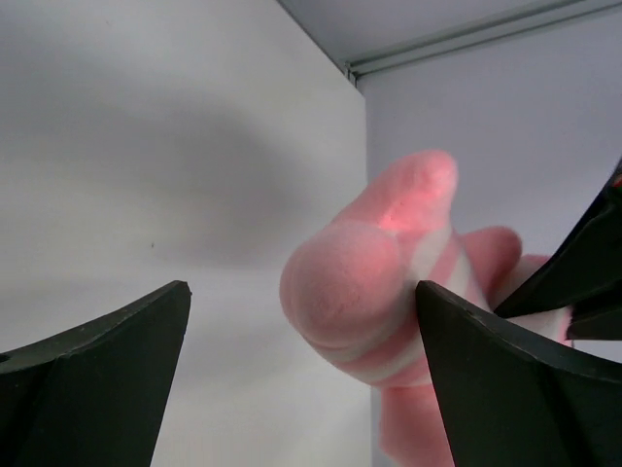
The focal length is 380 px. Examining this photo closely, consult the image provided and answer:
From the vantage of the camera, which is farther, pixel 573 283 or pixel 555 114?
pixel 555 114

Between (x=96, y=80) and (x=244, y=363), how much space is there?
0.234 m

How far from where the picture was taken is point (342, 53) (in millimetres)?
615

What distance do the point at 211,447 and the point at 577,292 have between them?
10.36 inches

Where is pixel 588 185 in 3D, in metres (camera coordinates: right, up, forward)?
(0.365, 0.068, 0.495)

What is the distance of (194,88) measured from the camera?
0.952 ft

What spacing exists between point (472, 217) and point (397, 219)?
455 mm

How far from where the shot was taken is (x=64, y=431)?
0.073 meters

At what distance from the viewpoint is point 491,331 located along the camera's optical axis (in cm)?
9.4

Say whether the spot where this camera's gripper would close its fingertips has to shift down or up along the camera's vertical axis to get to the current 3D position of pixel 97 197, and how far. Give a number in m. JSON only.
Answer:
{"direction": "up", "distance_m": 0.042}

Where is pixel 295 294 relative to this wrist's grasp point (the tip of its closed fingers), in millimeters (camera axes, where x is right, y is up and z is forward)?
(-1, 0, -16)

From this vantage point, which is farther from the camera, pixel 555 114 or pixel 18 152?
pixel 555 114

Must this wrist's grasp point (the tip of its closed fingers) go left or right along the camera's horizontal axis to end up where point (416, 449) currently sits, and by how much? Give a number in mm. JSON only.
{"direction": "right", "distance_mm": 44}

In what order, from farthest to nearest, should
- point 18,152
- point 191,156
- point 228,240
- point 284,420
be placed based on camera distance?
point 284,420, point 228,240, point 191,156, point 18,152

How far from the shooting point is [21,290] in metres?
0.181

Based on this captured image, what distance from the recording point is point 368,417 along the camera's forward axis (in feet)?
1.856

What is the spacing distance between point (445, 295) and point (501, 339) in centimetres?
3.6

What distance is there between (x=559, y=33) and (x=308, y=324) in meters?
0.616

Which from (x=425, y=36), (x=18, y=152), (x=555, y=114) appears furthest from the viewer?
(x=425, y=36)

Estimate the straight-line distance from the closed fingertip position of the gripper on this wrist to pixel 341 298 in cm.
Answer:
2.7

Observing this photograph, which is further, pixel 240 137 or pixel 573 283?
pixel 240 137

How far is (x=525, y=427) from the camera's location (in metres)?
0.075

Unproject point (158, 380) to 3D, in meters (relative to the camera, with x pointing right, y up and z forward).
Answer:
(-0.047, -0.045, 0.118)

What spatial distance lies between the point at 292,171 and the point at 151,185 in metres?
0.183

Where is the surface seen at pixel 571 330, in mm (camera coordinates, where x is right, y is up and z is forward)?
(108, -39, 155)

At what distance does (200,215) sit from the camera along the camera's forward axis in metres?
0.287

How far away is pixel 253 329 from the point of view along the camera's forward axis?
335 millimetres
